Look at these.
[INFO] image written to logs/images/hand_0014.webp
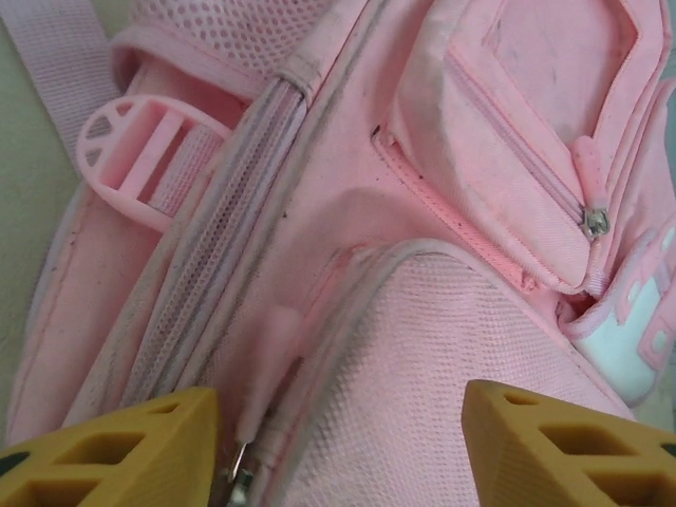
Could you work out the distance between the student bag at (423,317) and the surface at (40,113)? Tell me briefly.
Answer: roughly 128 mm
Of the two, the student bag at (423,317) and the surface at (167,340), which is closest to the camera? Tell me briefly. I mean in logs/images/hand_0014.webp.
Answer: The surface at (167,340), by the look of it.
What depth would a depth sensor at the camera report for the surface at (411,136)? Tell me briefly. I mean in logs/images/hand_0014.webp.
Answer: It's 120 mm away.
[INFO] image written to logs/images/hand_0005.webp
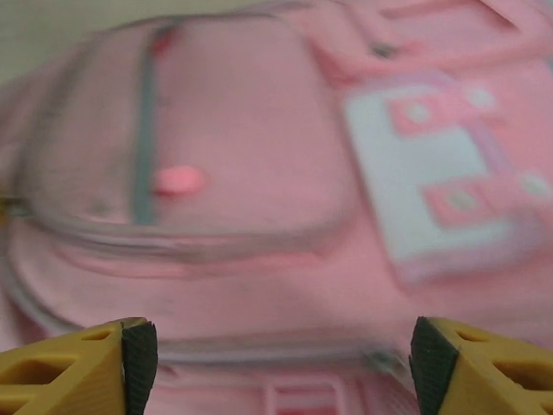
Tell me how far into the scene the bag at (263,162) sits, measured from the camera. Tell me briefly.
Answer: 200 mm or so.
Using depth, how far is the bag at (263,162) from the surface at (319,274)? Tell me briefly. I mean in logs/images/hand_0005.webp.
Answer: Around 65 mm.
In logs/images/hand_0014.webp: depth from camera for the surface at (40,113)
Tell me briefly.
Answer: Estimated at 122 mm.
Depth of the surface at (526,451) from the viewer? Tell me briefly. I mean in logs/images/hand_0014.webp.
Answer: About 64 mm.
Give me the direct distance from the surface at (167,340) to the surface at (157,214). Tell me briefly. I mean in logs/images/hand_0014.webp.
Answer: Approximately 31 mm.
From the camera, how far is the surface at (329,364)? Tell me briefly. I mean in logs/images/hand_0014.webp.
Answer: The depth is 104 mm.
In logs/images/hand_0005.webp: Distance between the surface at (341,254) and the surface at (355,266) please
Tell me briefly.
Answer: approx 9 mm
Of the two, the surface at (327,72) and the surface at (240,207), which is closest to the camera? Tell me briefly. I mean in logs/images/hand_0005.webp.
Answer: I'd say the surface at (240,207).
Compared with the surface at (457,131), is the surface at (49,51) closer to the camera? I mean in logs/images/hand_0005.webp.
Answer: No.
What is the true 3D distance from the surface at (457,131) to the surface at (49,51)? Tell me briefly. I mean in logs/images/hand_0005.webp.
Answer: About 393 mm apart.
